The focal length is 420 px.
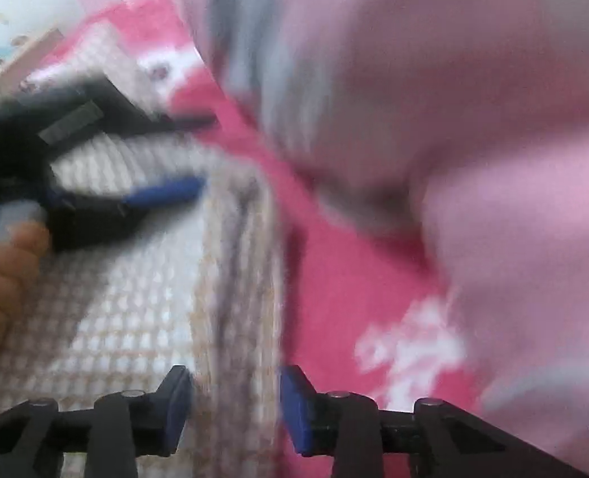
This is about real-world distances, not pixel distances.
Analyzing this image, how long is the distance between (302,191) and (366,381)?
151 millimetres

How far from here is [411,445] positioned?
80mm

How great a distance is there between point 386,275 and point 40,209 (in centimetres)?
20.6

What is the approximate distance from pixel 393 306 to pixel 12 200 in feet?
0.761

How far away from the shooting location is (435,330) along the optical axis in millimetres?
197

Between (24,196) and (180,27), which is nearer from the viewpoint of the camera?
(24,196)

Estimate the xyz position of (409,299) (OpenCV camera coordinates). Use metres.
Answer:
(0.061, 0.031, 0.214)

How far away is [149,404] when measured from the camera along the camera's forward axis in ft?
0.286

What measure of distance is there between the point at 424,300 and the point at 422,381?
0.046 m

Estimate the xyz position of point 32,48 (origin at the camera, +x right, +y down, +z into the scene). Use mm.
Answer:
(-811, -640, 1055)

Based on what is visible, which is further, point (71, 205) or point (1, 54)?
point (1, 54)

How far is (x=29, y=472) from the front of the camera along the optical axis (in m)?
0.050

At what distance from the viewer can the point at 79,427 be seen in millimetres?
74

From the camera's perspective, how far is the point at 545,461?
0.194ft

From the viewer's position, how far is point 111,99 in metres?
0.218

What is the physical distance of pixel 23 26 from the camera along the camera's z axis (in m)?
1.178

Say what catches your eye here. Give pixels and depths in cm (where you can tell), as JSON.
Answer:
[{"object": "pink quilt", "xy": [548, 169]}, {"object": "bed", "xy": [350, 281], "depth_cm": 23.3}]

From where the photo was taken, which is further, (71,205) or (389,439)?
(71,205)
